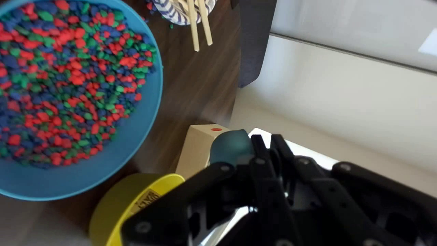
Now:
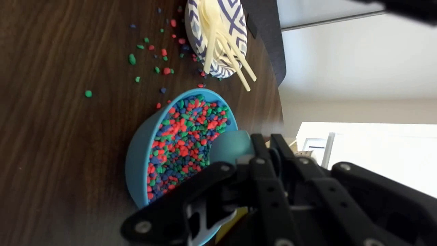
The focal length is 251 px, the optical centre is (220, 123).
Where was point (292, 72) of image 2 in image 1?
[265, 78]
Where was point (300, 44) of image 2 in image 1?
[283, 54]
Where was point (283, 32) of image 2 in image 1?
[271, 36]
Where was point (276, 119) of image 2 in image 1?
[224, 109]
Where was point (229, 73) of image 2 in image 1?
[180, 19]
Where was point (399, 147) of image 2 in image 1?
hidden
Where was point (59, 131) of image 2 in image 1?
out of view
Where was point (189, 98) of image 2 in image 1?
[100, 7]
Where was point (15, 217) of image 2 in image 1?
out of view
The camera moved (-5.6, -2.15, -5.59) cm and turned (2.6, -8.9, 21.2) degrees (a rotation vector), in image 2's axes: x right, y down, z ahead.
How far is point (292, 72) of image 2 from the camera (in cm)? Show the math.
Same point in image 1: (265, 78)
Lens distortion: small
Without the rotation = (265, 78) rotated by (-2.6, 8.9, -21.2) degrees = (287, 67)
Disparity in x = 287 - 292 = -5 px, too small to triangulate
Estimated depth: about 190.4 cm
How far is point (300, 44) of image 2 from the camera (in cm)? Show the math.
Same point in image 1: (283, 54)
Lens distortion: small
Without the rotation = (283, 54) rotated by (-2.6, 8.9, -21.2) degrees = (296, 37)
Disparity in y = 37 - 44 = -7 px, too small to triangulate
Estimated depth: about 177.1 cm
